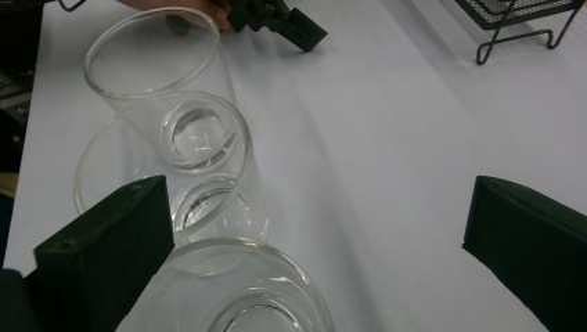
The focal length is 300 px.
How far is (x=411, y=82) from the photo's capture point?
0.24 metres

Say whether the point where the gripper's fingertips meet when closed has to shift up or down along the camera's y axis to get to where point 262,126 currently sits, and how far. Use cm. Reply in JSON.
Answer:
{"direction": "up", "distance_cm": 3.7}

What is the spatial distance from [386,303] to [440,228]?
56 millimetres

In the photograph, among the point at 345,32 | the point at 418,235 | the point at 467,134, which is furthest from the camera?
the point at 345,32

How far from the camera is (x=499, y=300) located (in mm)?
160

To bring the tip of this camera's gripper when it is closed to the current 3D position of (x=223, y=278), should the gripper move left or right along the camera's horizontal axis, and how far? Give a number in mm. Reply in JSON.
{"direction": "left", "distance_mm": 48}

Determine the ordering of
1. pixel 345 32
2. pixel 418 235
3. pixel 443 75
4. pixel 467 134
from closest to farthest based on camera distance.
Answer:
pixel 418 235 < pixel 467 134 < pixel 443 75 < pixel 345 32

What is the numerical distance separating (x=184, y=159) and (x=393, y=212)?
5.77 inches

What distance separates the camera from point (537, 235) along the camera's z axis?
6.6cm

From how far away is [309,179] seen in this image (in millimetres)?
207

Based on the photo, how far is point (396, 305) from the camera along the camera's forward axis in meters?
0.16

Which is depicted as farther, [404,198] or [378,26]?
[378,26]

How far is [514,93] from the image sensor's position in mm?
229

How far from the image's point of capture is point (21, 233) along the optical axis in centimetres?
20.7

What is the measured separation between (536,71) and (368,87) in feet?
0.43

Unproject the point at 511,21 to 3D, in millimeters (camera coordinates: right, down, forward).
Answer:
(158, -104, 216)

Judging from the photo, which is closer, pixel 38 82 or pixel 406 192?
pixel 406 192

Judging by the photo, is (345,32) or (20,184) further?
(345,32)

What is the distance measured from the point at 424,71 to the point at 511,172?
104 millimetres

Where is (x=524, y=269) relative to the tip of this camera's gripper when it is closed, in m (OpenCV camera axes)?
(0.046, 0.018, -0.042)

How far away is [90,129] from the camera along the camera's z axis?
9.86 inches

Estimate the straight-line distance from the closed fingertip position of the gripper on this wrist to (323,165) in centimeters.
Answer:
10.1

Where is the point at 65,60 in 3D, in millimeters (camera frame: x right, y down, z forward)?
(-230, -107, 302)

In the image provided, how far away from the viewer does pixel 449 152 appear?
0.683 ft

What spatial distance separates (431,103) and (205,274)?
0.20 m

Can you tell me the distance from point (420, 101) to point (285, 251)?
153 mm

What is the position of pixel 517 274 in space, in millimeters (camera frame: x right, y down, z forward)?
(54, 26, 72)
